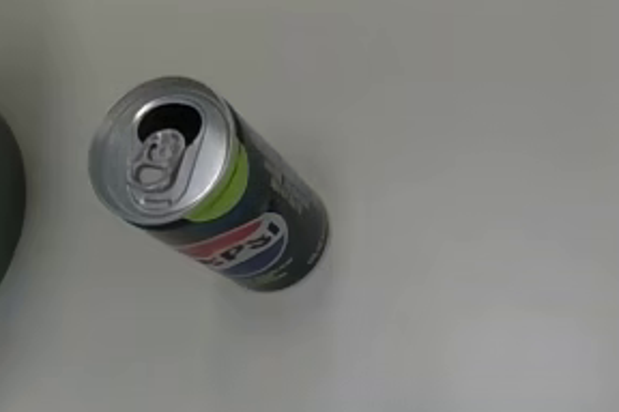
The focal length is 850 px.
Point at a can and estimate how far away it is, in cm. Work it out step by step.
Position in the image: (181, 164)
Opposite edges: (161, 238), (261, 138)
Size in the image = √((261 - 161)² + (238 - 138)²) = 141 px
Actual size ≈ 4.8 cm
Depth = focal length × actual size / size in the image = 850 × 4.8 / 141 = 28.9 cm
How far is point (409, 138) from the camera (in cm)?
37.4
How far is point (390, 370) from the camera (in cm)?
34.6
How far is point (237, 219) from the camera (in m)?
0.290
